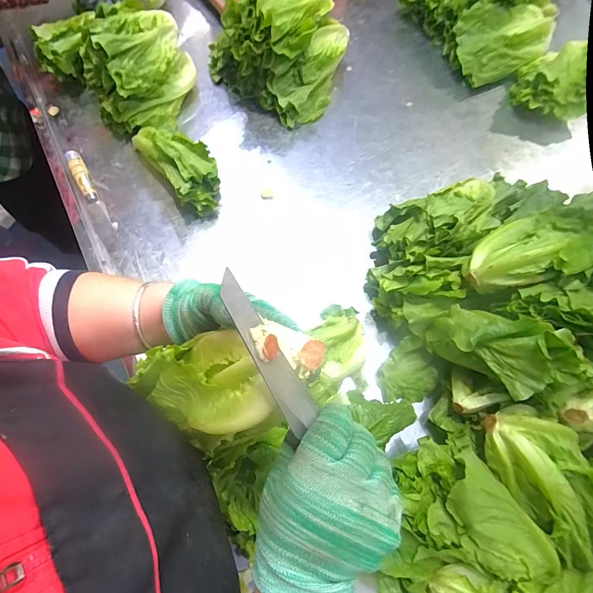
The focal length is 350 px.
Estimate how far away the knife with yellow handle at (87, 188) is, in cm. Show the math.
Endpoints: (68, 150), (108, 232)
Physical span ≈ 14.4 cm
Span in pixels = √((108 - 68)² + (232 - 150)²) = 91 px
Distance from the camera = focal length · physical span / span in pixels = 350 · 14.4 / 91 = 55.4 cm
